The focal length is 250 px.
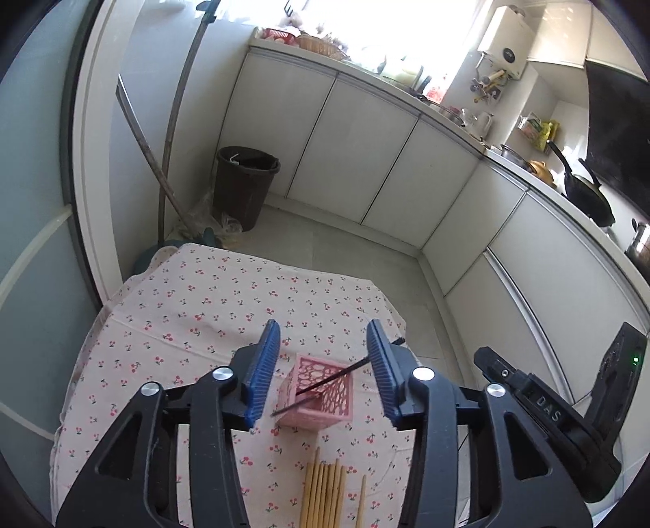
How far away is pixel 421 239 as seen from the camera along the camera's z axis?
135.1cm

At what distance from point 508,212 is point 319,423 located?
40.19 inches

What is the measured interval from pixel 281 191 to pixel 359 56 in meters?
1.036

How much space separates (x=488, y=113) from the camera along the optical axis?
123.6cm

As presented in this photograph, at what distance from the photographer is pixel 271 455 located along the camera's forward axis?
0.859 feet

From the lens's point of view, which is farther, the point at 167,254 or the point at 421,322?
the point at 421,322

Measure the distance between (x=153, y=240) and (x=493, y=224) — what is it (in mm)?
1302

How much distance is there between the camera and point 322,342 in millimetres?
435

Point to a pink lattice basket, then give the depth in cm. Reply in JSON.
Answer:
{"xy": [319, 395], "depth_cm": 30.6}

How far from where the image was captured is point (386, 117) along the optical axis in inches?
36.67

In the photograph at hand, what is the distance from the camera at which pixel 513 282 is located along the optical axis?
2.383ft

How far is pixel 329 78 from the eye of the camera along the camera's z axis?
824 mm

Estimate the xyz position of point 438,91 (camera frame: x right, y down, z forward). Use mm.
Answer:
(761, -1161, 1253)

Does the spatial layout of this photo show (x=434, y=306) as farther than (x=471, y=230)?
Yes

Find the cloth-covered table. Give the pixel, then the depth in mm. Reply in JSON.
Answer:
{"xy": [195, 308], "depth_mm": 384}

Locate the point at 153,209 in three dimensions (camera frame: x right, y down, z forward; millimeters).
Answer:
(-522, -171, 621)

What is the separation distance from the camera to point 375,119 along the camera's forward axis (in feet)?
3.081

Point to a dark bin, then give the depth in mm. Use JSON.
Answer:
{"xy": [243, 183], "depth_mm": 841}

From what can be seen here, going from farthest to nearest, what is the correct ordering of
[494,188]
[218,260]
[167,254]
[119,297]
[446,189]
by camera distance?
[446,189] → [494,188] → [167,254] → [218,260] → [119,297]

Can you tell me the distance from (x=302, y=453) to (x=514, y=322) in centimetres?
80.2
